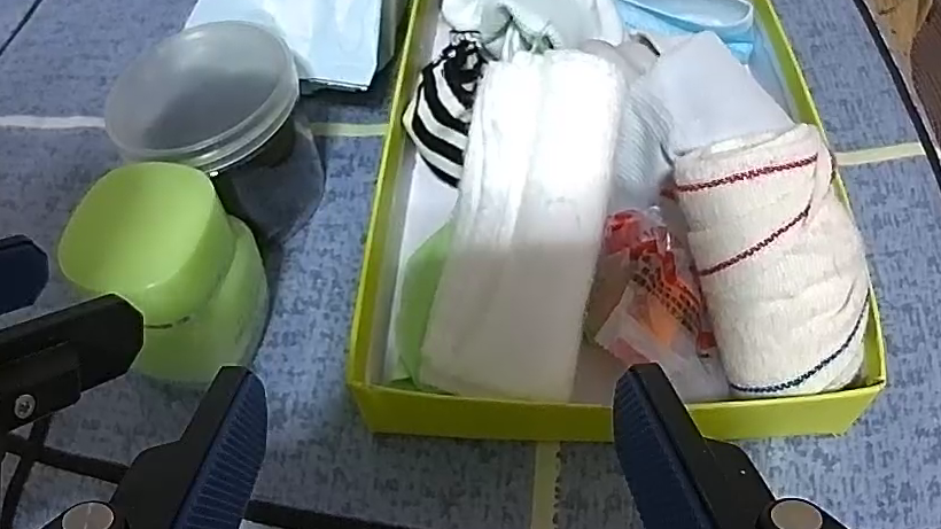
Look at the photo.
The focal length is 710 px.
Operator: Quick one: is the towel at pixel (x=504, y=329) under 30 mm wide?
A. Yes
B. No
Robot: B.
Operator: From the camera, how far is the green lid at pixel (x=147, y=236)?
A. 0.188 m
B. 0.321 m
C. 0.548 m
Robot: A.
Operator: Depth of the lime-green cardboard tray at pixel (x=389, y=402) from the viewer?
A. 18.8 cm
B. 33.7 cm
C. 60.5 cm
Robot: A.
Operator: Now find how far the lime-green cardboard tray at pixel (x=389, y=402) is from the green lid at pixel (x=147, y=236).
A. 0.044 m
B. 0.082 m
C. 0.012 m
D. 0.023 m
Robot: B.
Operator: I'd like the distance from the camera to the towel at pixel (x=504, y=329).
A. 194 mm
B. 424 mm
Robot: A.
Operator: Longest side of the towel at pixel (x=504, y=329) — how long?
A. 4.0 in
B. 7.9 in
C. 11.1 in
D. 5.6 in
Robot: A.
